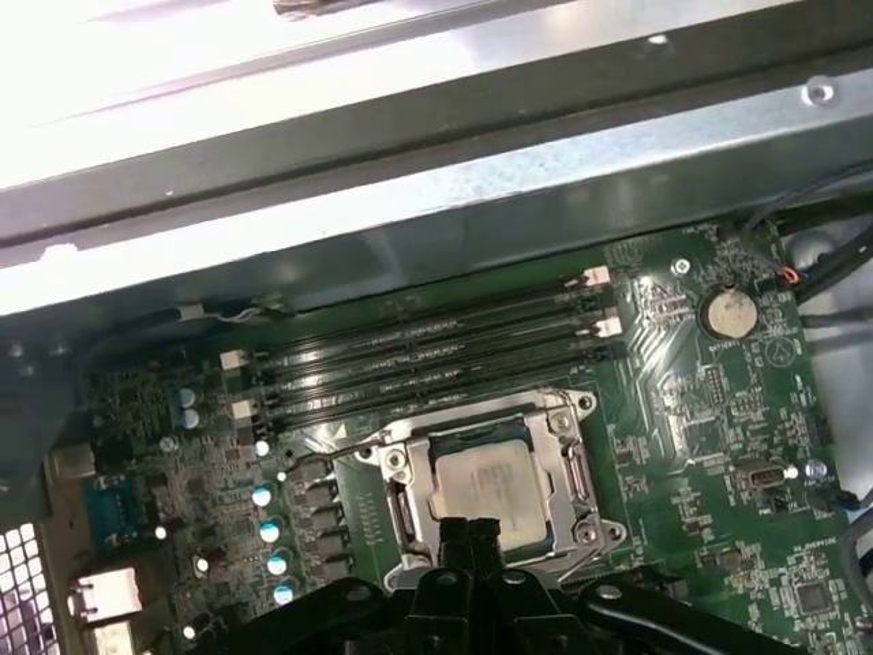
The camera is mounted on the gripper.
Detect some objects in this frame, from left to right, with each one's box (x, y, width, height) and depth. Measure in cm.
green motherboard: [85, 224, 778, 430], 22.5 cm
silver CPU processor: [357, 389, 270, 198], 21.8 cm
black cable: [739, 160, 134, 113], 18.3 cm
black cable: [772, 191, 101, 46], 23.8 cm
black cable: [794, 227, 79, 77], 23.1 cm

